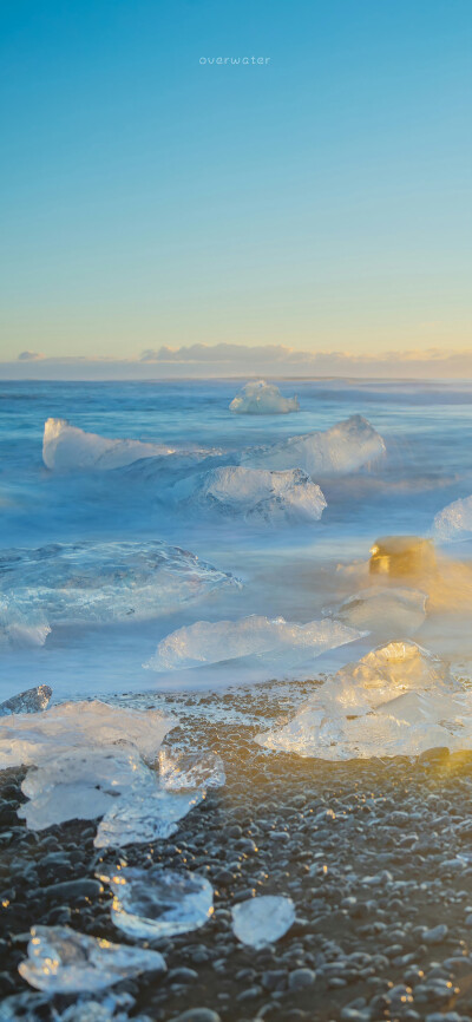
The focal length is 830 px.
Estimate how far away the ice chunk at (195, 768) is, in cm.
268.0
